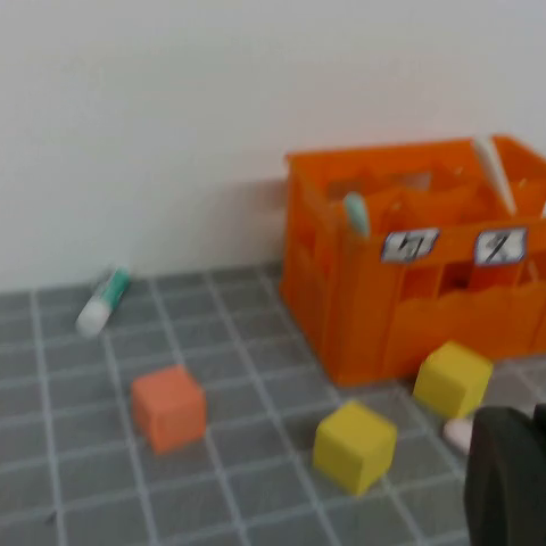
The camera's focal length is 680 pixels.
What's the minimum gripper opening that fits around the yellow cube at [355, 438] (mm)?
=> 53
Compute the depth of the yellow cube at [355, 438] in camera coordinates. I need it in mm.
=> 409
